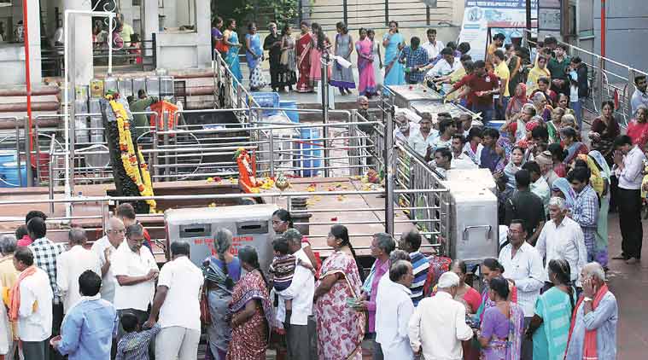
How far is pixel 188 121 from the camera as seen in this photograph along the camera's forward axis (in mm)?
25828

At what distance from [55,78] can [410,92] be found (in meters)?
9.16

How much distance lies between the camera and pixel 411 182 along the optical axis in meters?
16.0

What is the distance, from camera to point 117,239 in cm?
1268

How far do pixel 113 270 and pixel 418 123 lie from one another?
639 centimetres

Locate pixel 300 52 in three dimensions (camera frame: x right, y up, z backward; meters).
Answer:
(-0.52, 2.78, -28.98)

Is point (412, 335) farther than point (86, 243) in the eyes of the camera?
No

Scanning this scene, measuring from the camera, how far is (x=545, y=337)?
11.8 meters

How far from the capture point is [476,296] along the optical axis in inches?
469

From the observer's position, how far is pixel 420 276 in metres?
12.3

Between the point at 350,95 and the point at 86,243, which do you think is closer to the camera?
the point at 86,243

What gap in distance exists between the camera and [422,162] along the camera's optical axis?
15352mm

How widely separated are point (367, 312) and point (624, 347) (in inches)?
107

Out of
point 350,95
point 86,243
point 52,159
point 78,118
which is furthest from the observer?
point 350,95

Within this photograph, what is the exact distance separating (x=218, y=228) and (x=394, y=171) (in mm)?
3937

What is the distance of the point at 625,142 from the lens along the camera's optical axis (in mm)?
16453

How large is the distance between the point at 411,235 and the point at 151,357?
2.66m

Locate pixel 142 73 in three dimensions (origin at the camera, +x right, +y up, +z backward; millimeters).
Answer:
(-3782, 2211, -27656)

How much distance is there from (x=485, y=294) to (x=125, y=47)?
1967 centimetres

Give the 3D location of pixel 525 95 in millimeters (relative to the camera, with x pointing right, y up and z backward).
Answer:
(3066, 1293, -20234)

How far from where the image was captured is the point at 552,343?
11719mm

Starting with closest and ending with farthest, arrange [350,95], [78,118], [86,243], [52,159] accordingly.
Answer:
[86,243]
[52,159]
[78,118]
[350,95]

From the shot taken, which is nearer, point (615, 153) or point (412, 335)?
point (412, 335)
